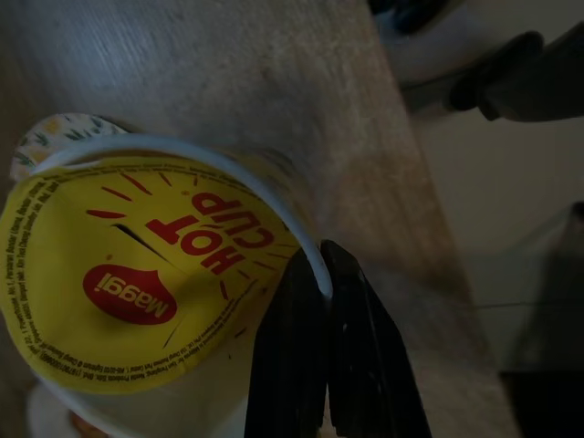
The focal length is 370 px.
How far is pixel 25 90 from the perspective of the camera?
289mm

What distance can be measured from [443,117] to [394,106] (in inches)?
28.11

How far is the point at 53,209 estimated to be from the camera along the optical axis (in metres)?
0.091

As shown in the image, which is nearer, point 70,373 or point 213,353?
point 70,373

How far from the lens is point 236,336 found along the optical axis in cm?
13.1

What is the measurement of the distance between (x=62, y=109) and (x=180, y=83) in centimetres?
10.8

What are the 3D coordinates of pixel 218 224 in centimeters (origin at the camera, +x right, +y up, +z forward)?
(-2.4, -0.2, 12.1)

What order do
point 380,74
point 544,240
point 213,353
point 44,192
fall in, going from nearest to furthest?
point 44,192
point 213,353
point 380,74
point 544,240

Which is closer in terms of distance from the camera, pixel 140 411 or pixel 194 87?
pixel 140 411

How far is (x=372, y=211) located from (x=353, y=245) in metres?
0.025

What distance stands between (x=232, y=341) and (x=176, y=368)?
2.0 centimetres

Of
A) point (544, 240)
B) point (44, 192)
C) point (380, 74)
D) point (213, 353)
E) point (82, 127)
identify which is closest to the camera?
point (44, 192)

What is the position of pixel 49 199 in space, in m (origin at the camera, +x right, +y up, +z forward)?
(-0.059, 0.004, 0.090)

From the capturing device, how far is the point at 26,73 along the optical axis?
28.4 centimetres

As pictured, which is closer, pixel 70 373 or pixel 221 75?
pixel 70 373

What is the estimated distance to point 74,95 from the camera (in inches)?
10.67

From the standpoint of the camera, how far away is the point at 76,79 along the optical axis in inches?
10.55

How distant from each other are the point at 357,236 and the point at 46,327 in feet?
0.542

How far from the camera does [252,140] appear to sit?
23.2 centimetres

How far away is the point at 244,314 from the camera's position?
0.438 ft

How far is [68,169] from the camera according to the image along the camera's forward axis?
0.286 ft

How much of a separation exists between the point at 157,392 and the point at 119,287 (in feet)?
0.111

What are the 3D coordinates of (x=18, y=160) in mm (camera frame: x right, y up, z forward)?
(-227, 47, 304)
